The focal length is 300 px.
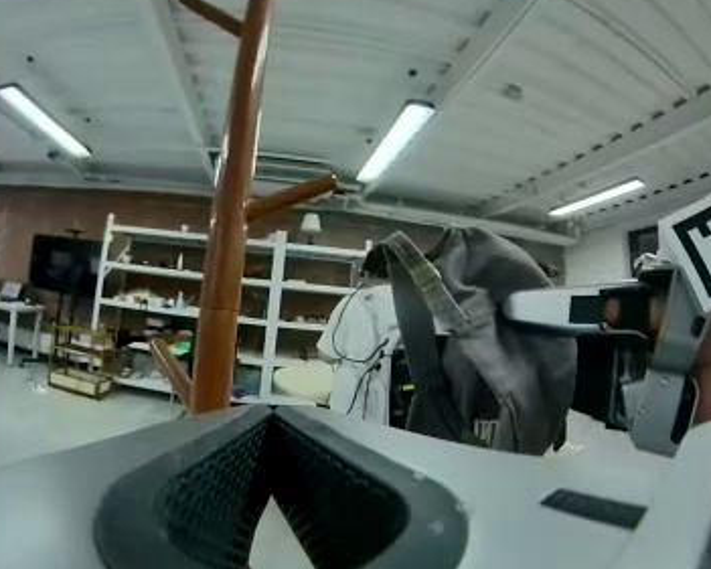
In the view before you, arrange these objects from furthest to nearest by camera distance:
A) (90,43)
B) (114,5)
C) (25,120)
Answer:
(25,120) → (90,43) → (114,5)

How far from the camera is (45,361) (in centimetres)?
252.1

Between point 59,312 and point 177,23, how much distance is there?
3.428 m

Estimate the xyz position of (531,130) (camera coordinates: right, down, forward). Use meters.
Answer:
(1.661, -1.329, 2.549)

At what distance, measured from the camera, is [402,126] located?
2.020 m

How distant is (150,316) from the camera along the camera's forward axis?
2.848 metres

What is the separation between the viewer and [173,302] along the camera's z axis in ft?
9.027

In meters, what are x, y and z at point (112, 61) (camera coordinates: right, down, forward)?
(-1.644, -1.628, 1.393)

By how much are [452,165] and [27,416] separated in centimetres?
466.9

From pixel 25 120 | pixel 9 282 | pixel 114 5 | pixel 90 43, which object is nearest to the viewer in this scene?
pixel 114 5

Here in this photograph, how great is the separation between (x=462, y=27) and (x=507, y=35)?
0.975 ft

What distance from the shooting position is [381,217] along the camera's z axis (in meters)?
3.948

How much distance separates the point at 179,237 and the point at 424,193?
3.136 meters

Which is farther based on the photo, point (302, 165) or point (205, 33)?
point (302, 165)

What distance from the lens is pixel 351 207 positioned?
3.762 meters

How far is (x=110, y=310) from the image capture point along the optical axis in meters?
2.703

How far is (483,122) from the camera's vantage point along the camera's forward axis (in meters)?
2.495

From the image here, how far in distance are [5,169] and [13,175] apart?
0.224 meters

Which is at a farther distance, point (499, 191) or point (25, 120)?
point (499, 191)

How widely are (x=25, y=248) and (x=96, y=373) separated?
6.930ft

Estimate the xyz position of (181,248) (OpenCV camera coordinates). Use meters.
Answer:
(-1.910, -0.394, 2.991)

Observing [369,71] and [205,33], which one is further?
[369,71]

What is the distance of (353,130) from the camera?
2.671 meters
